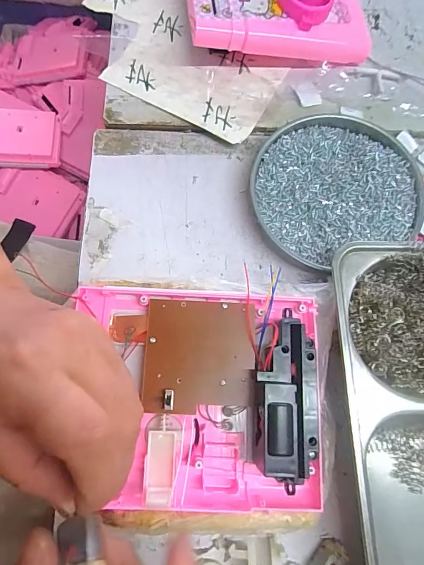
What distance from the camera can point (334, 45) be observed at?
33.8 centimetres

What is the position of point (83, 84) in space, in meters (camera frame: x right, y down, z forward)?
(-0.281, -0.430, 0.808)

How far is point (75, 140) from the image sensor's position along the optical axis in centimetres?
73.7

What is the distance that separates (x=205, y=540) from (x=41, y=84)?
35.54 inches

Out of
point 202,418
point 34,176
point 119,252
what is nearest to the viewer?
point 202,418

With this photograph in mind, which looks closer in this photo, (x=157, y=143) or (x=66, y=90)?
(x=157, y=143)

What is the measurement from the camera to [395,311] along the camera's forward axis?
268 millimetres

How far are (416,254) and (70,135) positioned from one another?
67.2cm

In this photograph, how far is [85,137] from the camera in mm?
751

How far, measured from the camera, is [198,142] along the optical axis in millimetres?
337

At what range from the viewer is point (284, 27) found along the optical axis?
320 millimetres

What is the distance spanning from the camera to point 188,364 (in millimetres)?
252

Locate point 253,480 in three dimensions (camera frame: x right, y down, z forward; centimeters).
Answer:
(2.6, 12.5, 24.5)

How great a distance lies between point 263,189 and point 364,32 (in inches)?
7.23

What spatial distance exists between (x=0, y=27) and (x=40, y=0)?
0.17m

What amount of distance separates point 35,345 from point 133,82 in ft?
0.92

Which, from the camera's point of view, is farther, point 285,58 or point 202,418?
point 285,58

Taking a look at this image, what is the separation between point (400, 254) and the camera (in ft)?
0.91

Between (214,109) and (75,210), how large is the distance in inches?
17.15

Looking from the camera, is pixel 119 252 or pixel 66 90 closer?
pixel 119 252

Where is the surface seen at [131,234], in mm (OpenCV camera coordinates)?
(-67, -40, 314)

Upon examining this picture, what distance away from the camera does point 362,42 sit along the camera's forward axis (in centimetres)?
34.9

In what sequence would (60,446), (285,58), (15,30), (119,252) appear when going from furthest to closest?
1. (15,30)
2. (285,58)
3. (119,252)
4. (60,446)
